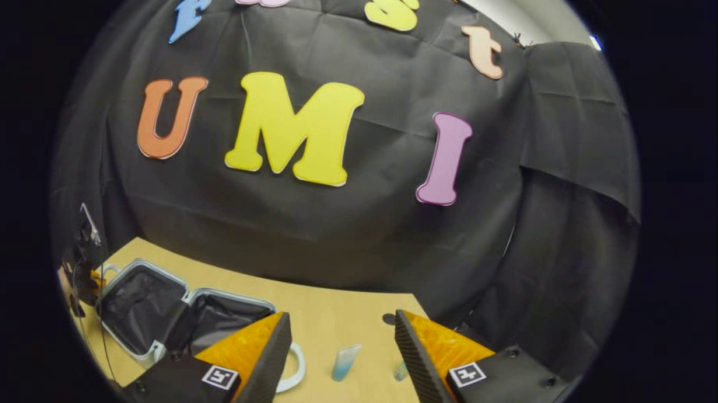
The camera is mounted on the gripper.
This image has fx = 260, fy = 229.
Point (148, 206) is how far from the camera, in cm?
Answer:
65.3cm.
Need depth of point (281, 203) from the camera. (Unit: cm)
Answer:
Roughly 68.8cm.
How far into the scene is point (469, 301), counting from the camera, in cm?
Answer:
About 95.6cm.
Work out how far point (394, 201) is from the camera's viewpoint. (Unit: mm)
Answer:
It's 721mm away.
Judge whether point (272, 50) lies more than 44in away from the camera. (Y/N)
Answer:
N
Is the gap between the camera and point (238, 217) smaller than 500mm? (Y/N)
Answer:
N
